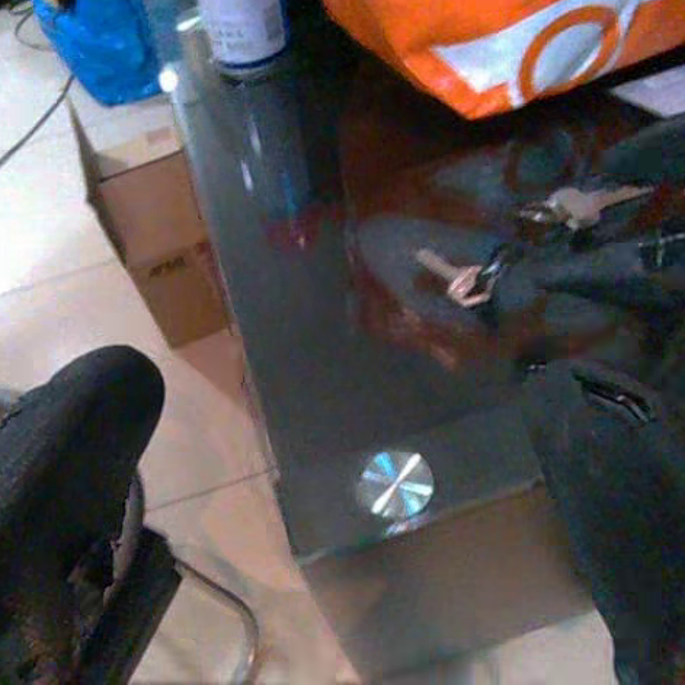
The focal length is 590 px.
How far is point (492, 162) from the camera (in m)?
0.340
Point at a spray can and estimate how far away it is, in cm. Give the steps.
Position in the image: (246, 23)
Opposite edges: (208, 32), (287, 32)
Size in the image = 287 - 208 = 79 px
Physical size: about 5.7 cm
Depth = focal length * physical size / size in the image = 590 * 5.7 / 79 = 42.6 cm
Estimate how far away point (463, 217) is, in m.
0.320
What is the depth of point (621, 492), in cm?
7.3
